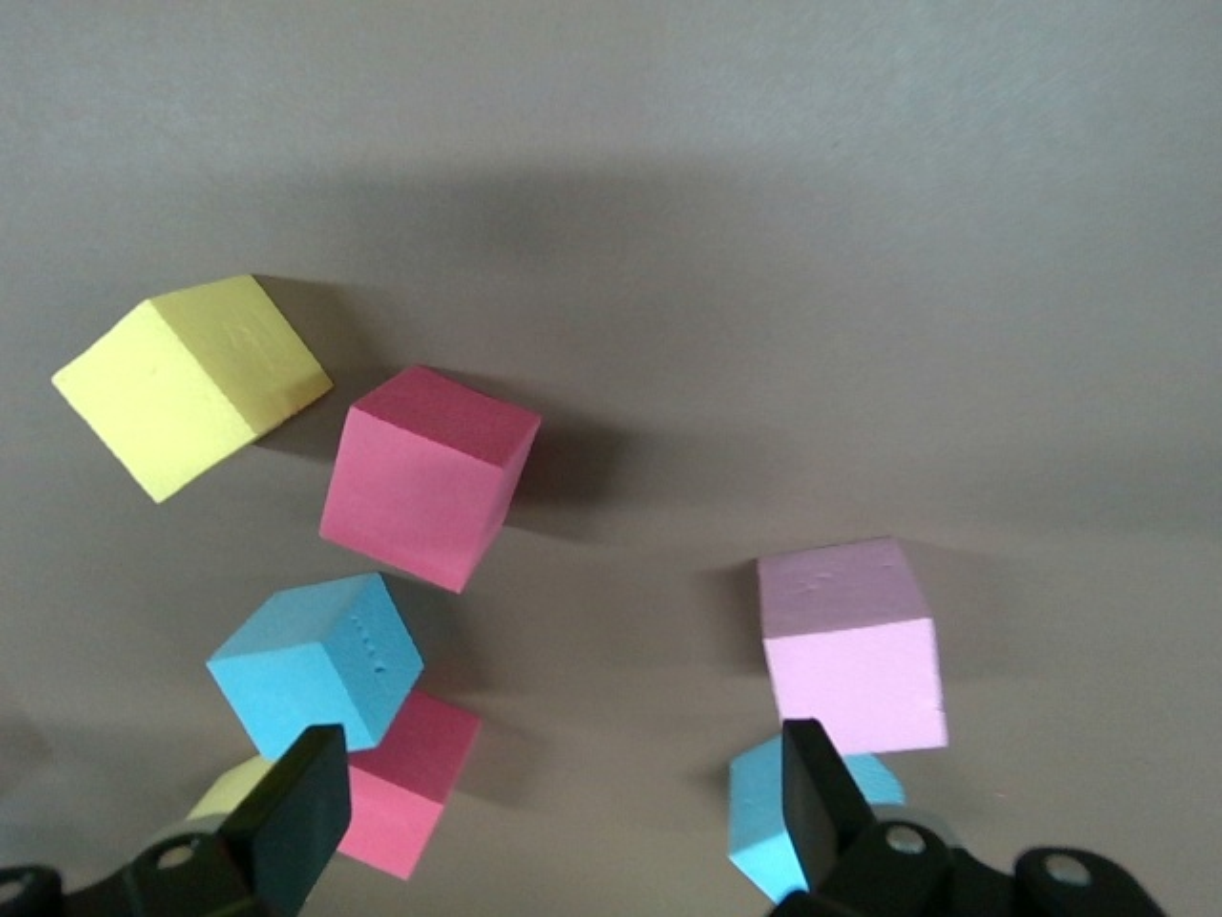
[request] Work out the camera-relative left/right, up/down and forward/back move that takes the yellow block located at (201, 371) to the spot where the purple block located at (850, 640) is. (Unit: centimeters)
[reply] Right 23.9 cm / down 9.9 cm / forward 0.5 cm.
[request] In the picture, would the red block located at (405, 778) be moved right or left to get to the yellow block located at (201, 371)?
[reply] Left.
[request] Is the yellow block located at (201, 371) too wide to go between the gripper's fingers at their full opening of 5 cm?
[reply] Yes.
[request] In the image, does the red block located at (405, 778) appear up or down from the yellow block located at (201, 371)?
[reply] Down.
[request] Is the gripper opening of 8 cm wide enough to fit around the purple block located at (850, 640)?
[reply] Yes.
